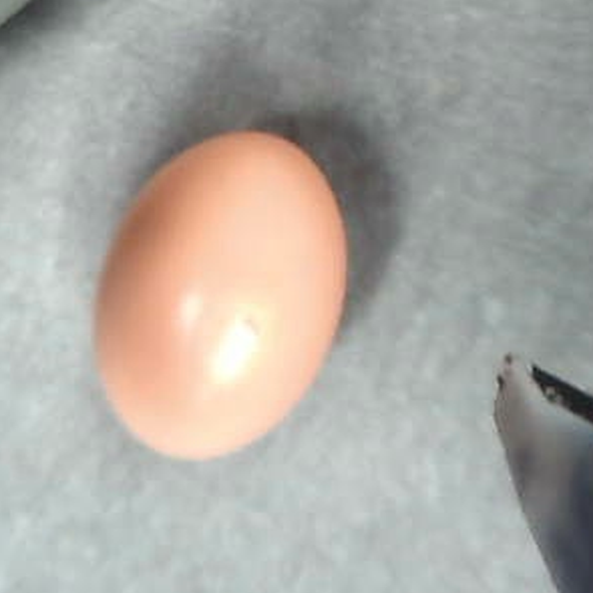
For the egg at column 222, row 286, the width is 1.7 inches.
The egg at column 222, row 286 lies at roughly 5.9 inches from the camera.
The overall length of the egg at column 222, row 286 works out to 2.3 inches.
